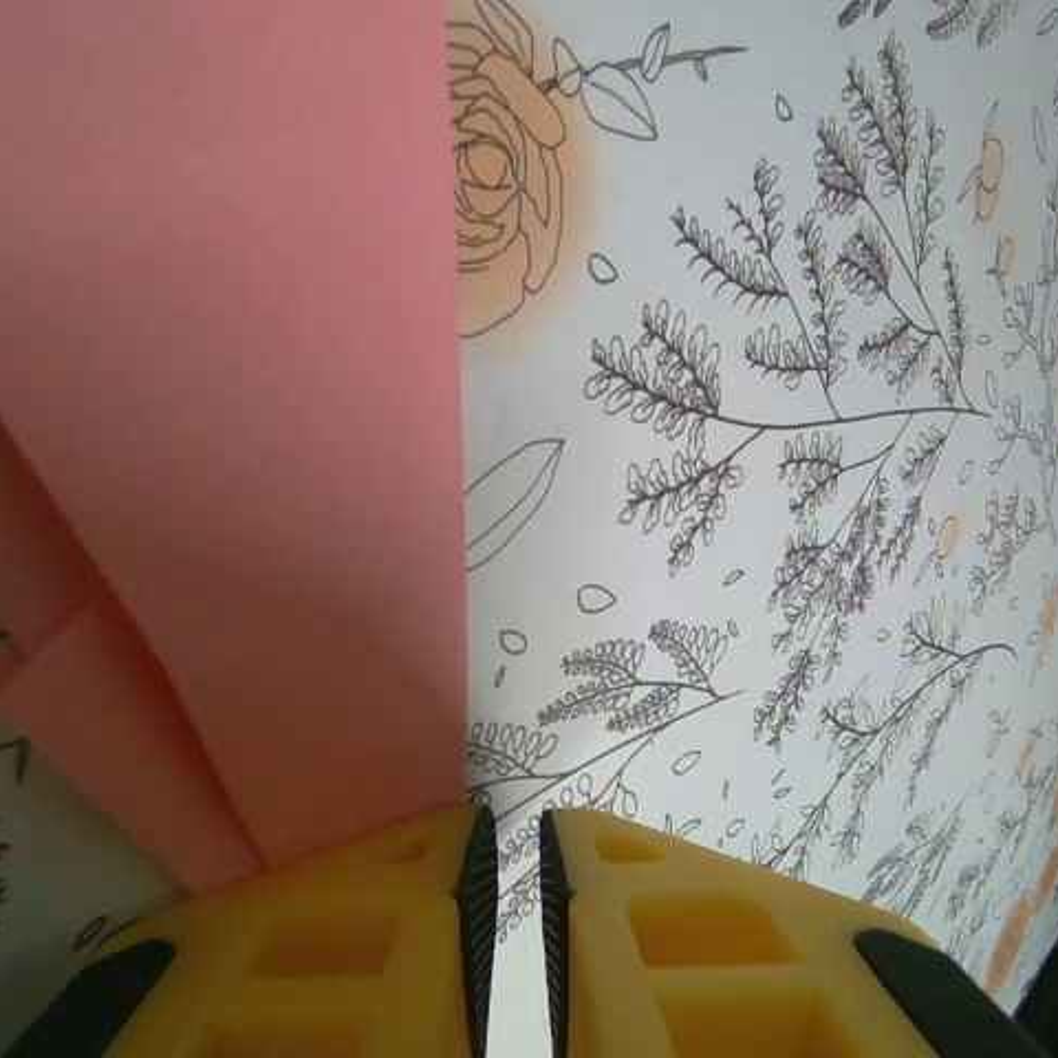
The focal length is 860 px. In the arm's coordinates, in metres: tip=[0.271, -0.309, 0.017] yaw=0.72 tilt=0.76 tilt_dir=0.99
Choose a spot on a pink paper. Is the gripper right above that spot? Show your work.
Pink paper: at (164, 214)
Where the gripper would land: (487, 827)
Offset right in the image: about -0.030 m
Offset up in the image: about 0.064 m
Image right, in the arm's axes = (cos(yaw), sin(yaw)) = (cos(0.72), sin(0.72)) = (0.752, 0.659)
Image up, in the arm's axes = (-sin(yaw), cos(yaw)) = (-0.659, 0.752)
Move = offset right * image right + offset up * image up = -0.030 * (0.752, 0.659) + 0.064 * (-0.659, 0.752) = (-0.065, 0.028) m
Target = tip + move = (0.271, -0.309) + (-0.065, 0.028) = (0.206, -0.281) m
Length of the move = sqrt((-0.065)^2 + 0.028^2) = 0.071 m
Lined up (within 0.02 m)? 0.071 >= 0.02, so no
